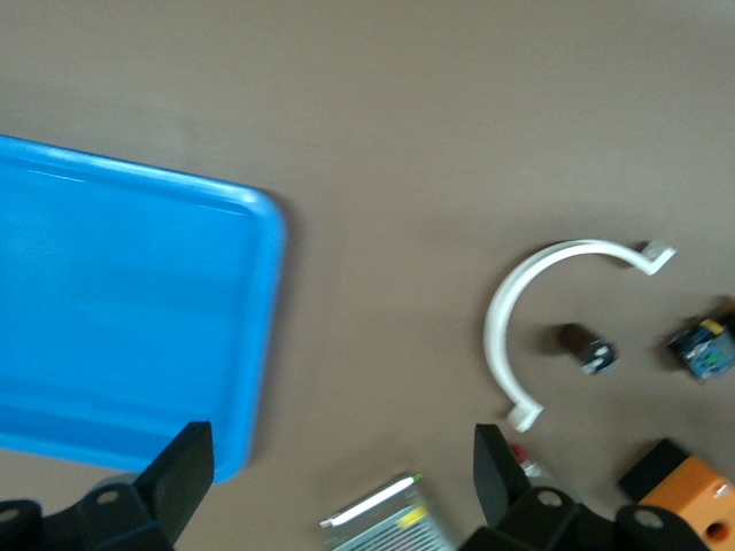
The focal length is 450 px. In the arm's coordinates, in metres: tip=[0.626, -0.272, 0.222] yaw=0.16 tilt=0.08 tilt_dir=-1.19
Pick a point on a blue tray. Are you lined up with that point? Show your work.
Blue tray: pixel (139, 270)
Going straight down, the gripper lands at: (354, 306)
Error right in the picture ≈ -0.185 m
Error up in the picture ≈ 0.037 m
Picture right, in the arm's axes = (cos(yaw), sin(yaw)) = (cos(0.16), sin(0.16)) = (0.987, 0.159)
Picture up, in the arm's axes = (-sin(yaw), cos(yaw)) = (-0.159, 0.987)
Move = error right × picture right + error up × picture up = -0.185 × (0.987, 0.159) + 0.037 × (-0.159, 0.987) = (-0.188, 0.007) m
New position = tip + move = (0.626, -0.272) + (-0.188, 0.007) = (0.438, -0.265) m
Length of the move = √((-0.188)² + 0.007²) = 0.188 m
Lined up (within 0.02 m)? 0.188 ≥ 0.02, so no
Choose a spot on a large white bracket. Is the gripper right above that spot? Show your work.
Large white bracket: pixel (649, 261)
Going straight down, the gripper lands at: (354, 306)
Error right in the picture ≈ 0.243 m
Error up in the picture ≈ 0.038 m
Picture right, in the arm's axes = (cos(yaw), sin(yaw)) = (cos(0.16), sin(0.16)) = (0.987, 0.159)
Picture up, in the arm's axes = (-sin(yaw), cos(yaw)) = (-0.159, 0.987)
Move = error right × picture right + error up × picture up = 0.243 × (0.987, 0.159) + 0.038 × (-0.159, 0.987) = (0.234, 0.076) m
New position = tip + move = (0.626, -0.272) + (0.234, 0.076) = (0.860, -0.196) m
Length of the move = √(0.234² + 0.076²) = 0.246 m
Lined up (within 0.02 m)? 0.246 ≥ 0.02, so no
